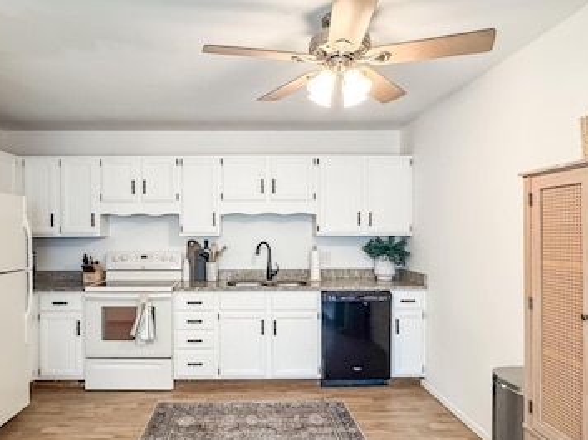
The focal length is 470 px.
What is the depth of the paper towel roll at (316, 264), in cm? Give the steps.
Edges: (315, 247), (315, 282)
Real size ~ 35.6 cm
Apparent size = 282 - 247 = 35 px
Distance = focal length * real size / apparent size = 470 * 35.6 / 35 = 478.1 cm
